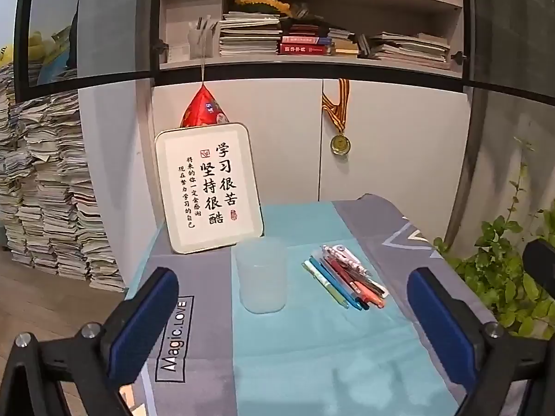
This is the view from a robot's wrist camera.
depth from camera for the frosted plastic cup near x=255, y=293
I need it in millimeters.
That's 367 mm.
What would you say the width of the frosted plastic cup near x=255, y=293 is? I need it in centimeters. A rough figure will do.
That'd be about 7 cm.
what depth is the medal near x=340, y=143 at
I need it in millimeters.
828 mm, roughly.
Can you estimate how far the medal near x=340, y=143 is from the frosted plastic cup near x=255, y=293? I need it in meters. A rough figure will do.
They're about 0.57 m apart.
